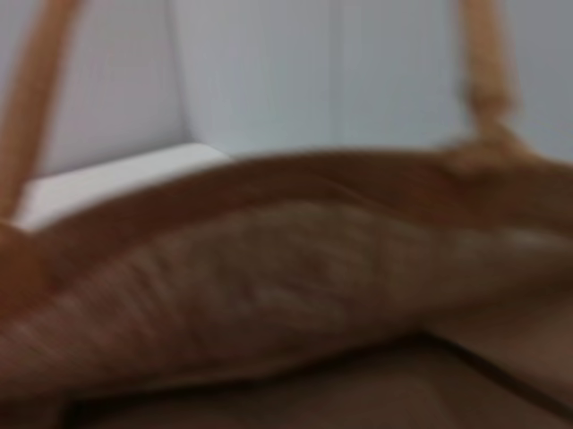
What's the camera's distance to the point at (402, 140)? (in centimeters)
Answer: 47.0 centimeters
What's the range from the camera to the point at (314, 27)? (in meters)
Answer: 0.533 meters
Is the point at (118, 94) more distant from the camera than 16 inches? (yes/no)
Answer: yes
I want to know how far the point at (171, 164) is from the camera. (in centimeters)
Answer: 79.2 centimeters
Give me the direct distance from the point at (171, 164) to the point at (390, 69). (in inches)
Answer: 16.8 inches
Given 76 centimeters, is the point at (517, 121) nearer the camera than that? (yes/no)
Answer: yes
